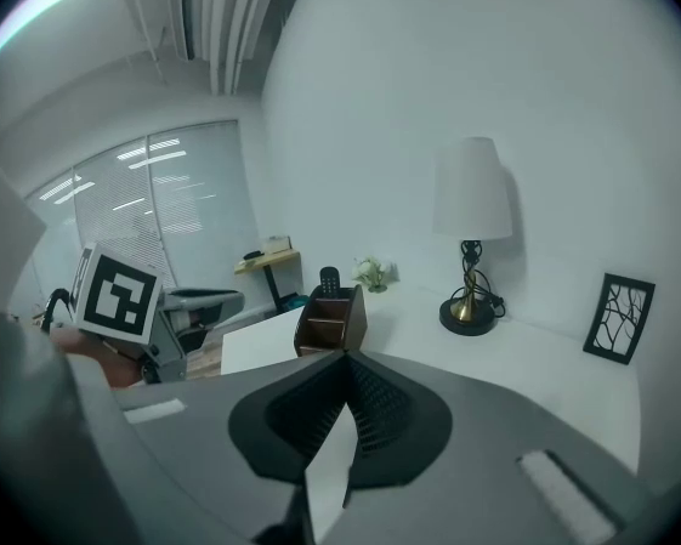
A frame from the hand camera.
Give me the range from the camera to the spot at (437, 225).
about 33.1 centimeters
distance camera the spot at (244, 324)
about 203.0 centimeters
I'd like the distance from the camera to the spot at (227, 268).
about 196.3 centimeters
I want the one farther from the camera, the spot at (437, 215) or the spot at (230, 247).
the spot at (230, 247)
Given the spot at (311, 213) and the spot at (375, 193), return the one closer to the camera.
the spot at (375, 193)
